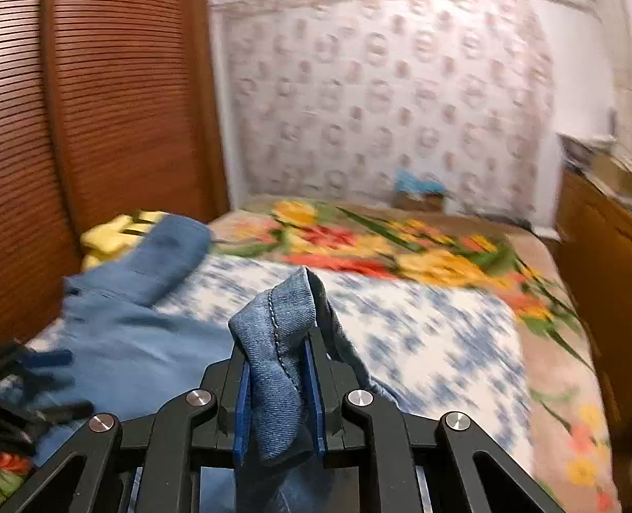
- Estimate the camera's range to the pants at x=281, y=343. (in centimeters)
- Approx. 10.5 cm.
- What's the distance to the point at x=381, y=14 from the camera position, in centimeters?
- Approx. 155.4 cm.
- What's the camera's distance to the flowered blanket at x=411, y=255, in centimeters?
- Approx. 112.4 cm.
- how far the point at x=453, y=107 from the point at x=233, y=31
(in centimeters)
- Approx. 155.5 cm.
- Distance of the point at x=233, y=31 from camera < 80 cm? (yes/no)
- No.
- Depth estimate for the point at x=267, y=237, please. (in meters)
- Approx. 1.213 m.
